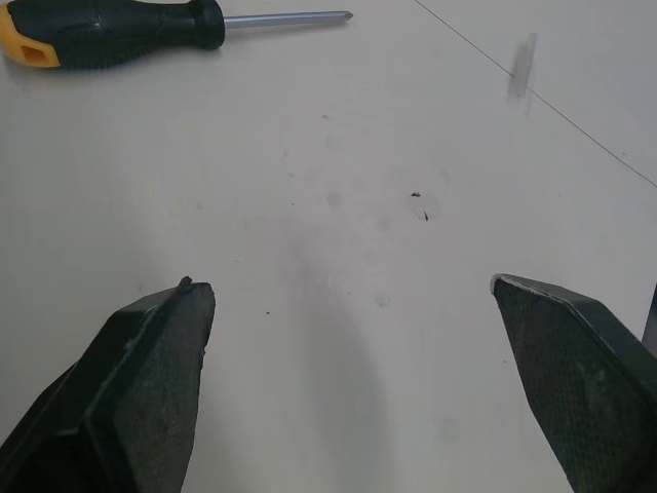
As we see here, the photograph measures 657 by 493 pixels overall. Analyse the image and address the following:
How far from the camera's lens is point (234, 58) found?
187 millimetres

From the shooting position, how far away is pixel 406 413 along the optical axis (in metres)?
0.148

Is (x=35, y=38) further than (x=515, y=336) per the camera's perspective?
Yes

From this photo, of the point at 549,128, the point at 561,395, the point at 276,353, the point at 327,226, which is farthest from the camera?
the point at 549,128

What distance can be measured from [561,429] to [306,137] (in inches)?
5.84

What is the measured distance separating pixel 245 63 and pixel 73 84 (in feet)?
0.238

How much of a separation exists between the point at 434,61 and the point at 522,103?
0.059m

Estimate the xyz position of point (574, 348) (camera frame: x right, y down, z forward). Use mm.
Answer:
(42, 17, 68)

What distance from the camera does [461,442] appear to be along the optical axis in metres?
0.145

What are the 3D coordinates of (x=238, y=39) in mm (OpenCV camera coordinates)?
(-44, -100, 192)

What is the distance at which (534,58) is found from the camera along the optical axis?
0.256 metres

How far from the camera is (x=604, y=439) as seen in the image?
0.201ft

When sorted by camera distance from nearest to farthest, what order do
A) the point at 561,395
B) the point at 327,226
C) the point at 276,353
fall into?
the point at 561,395 → the point at 276,353 → the point at 327,226

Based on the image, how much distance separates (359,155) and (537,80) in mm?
145

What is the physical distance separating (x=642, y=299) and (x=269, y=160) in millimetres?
200

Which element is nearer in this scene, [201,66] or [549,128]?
[201,66]

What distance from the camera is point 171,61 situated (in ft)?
0.582

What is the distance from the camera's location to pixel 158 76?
17.3 cm

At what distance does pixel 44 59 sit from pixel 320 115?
0.362 feet

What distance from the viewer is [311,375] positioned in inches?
5.68

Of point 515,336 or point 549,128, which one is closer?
point 515,336

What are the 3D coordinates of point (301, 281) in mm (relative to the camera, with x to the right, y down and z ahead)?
(-11, 13, 157)

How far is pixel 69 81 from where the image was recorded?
0.161 metres
